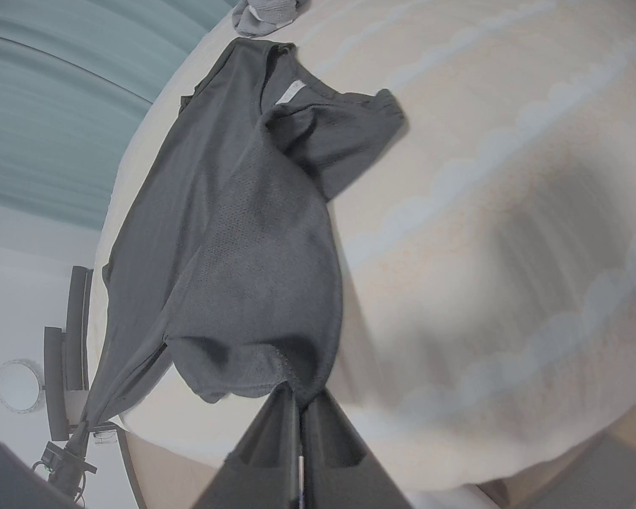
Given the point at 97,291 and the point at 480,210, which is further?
the point at 97,291

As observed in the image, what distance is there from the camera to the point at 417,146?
10.3 cm

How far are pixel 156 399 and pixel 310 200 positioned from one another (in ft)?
0.925

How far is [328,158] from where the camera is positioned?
121mm

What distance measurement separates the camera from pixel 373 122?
109 millimetres

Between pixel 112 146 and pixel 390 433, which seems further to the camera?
pixel 112 146

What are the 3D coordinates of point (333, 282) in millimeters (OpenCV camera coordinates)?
(8, 13, 104)

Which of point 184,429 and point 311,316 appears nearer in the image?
point 311,316

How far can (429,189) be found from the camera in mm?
96

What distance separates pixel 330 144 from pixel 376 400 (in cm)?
13.2

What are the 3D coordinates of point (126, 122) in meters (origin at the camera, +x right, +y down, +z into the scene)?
(-1.317, -0.975, 1.079)

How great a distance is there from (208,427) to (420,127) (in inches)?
10.14

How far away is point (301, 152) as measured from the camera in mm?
122

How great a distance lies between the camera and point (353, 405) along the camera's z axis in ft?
0.298

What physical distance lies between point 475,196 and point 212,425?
0.749 feet

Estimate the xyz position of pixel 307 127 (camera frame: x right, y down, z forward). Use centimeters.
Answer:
(-0.5, -7.4, 11.9)

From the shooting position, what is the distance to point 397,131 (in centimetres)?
11.0

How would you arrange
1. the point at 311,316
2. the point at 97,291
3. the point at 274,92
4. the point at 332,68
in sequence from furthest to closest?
1. the point at 97,291
2. the point at 274,92
3. the point at 332,68
4. the point at 311,316

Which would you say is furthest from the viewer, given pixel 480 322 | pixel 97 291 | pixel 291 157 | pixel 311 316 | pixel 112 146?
pixel 112 146

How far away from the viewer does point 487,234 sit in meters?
0.079

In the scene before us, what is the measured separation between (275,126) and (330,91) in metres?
0.057

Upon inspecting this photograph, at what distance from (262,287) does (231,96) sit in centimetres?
24.0

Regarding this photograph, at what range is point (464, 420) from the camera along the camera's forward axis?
6.6cm
